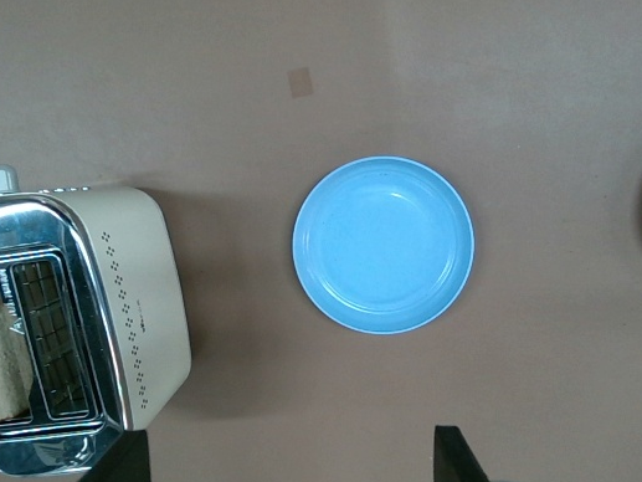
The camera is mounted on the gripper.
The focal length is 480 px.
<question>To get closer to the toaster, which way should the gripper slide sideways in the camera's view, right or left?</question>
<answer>Left.</answer>
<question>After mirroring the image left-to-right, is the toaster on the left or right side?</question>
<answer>Right.</answer>
